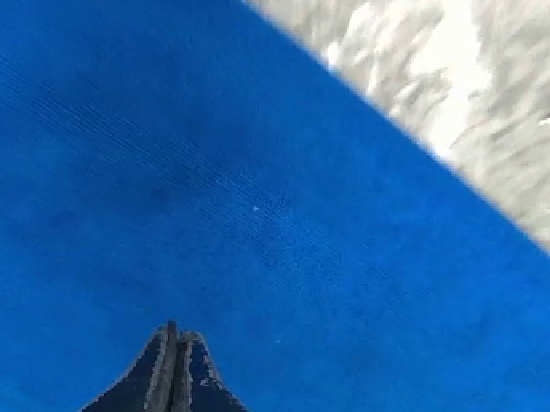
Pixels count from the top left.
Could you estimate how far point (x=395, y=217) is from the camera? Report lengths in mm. 229 millimeters.
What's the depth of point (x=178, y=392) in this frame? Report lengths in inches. 3.9 inches.
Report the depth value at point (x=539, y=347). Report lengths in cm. 26.8 centimeters.
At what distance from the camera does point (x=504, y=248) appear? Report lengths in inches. 9.8 inches.
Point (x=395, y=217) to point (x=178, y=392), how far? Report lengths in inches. 5.7 inches.
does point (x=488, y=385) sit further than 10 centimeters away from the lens Yes.
